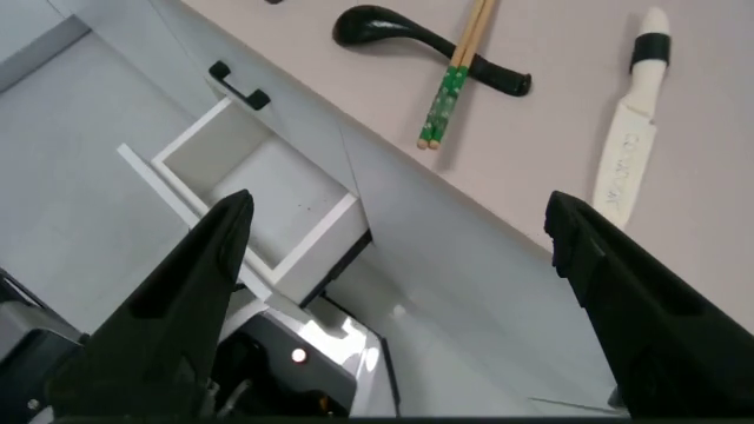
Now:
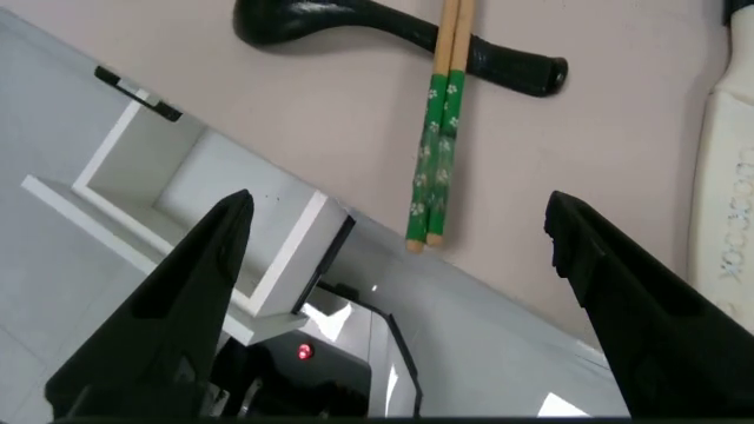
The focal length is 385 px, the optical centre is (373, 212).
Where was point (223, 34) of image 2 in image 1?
[325, 35]
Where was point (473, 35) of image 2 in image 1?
[477, 54]
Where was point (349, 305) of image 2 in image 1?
[348, 320]
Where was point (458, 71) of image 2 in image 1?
[464, 66]
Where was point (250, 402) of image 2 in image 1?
[236, 399]
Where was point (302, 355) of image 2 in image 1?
[296, 359]
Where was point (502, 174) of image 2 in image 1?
[482, 133]
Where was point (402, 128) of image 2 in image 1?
[425, 100]
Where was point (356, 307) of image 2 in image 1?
[354, 323]
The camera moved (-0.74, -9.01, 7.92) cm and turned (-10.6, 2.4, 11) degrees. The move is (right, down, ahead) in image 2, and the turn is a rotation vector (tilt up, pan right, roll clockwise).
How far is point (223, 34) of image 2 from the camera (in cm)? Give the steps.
Match in image 1: (325, 35)
Lens distortion: small
Without the rotation = (325, 35) rotated by (10.6, -2.4, -11) degrees = (258, -46)
Parallax in y = -46 − 34 = -80 px
Pixels from centre = -46 − 212 = -258 px
Depth = (focal length × move down − pixels from centre × move ahead) ÷ parallax = (385 × (-9.01) − (-258) × 7.92) ÷ (-80) = (-3468.85 − (-2043.36)) ÷ (-80) = -1425.49 ÷ (-80) = 17.8 cm
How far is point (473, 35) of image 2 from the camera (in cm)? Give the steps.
Match in image 1: (477, 54)
Lens distortion: small
Without the rotation = (477, 54) rotated by (10.6, -2.4, -11) degrees = (428, -53)
Parallax in y = -53 − 35 = -88 px
Pixels from centre = -53 − 212 = -265 px
Depth = (focal length × move down − pixels from centre × move ahead) ÷ parallax = (385 × (-9.01) − (-265) × 7.92) ÷ (-88) = (-3468.85 − (-2098.8)) ÷ (-88) = -1370.05 ÷ (-88) = 15.6 cm
